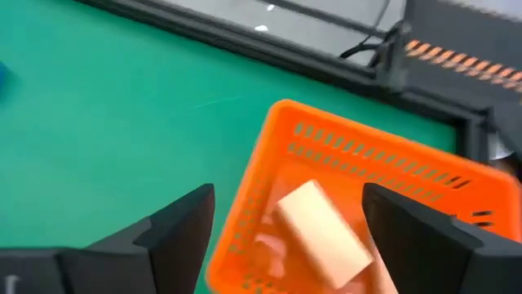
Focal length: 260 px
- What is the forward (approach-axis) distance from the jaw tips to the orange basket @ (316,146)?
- 76 mm
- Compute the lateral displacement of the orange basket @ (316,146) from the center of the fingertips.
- 26 mm to the right
